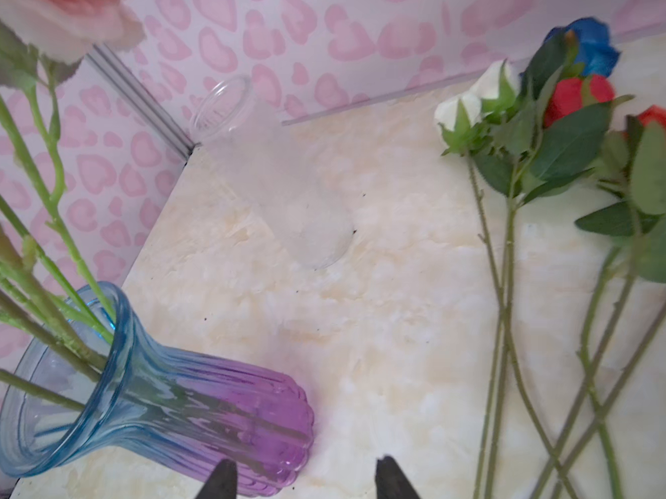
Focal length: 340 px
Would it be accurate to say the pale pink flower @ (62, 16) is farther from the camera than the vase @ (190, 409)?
no
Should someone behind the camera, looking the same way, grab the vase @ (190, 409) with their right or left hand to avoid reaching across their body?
left
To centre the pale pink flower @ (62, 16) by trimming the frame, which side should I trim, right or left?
right
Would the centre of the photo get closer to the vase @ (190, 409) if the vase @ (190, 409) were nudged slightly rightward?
yes
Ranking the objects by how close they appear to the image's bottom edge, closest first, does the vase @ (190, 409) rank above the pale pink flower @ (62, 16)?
yes
